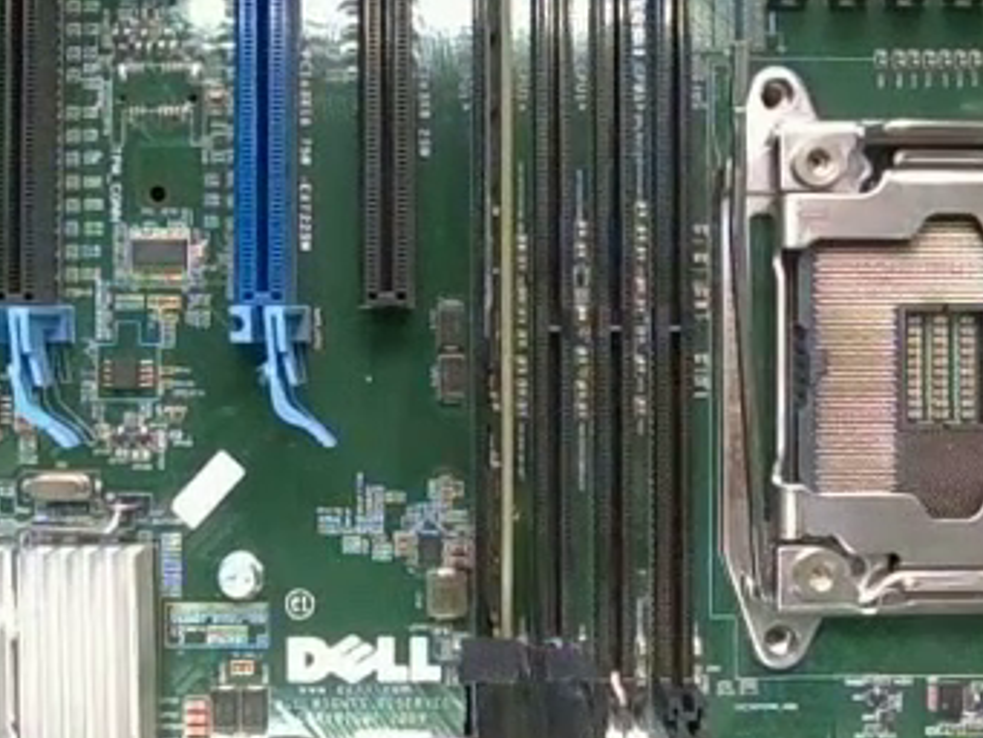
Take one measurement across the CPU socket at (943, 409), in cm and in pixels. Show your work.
Physical size ≈ 8.3 cm
Endpoints: (936, 121), (948, 611)
Size in pixels = √((948 - 936)² + (611 - 121)²) = 490 px
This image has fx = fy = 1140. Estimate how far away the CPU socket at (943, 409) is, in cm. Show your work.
Distance = focal length · physical size / size in pixels = 1140 · 8.3 / 490 = 19.3 cm
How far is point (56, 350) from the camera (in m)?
0.196
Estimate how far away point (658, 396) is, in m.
0.194
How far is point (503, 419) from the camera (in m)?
0.193
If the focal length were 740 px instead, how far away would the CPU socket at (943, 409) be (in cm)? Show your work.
Distance = focal length · physical size / size in pixels = 740 · 8.3 / 490 = 12.5 cm
